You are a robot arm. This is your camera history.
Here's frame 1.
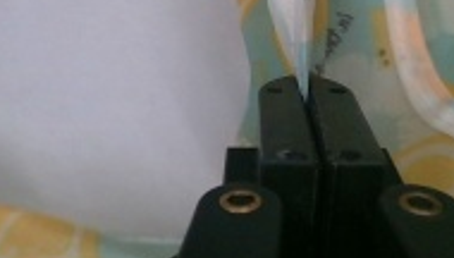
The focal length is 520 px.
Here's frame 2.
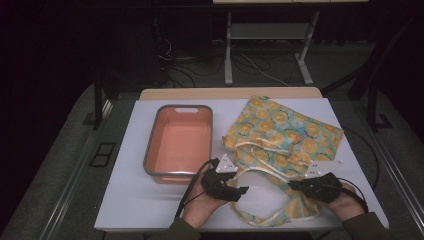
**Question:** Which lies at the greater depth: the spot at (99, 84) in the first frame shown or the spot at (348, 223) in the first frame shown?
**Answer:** the spot at (99, 84) in the first frame shown

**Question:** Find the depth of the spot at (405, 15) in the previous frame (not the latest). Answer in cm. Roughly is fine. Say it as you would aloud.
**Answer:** thirteen centimetres

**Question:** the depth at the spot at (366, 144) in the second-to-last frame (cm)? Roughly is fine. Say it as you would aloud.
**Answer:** eight centimetres

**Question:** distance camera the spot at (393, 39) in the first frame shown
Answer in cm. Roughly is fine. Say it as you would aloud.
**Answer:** thirteen centimetres

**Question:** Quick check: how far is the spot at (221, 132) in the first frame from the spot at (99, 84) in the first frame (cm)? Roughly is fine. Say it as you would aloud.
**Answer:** four centimetres

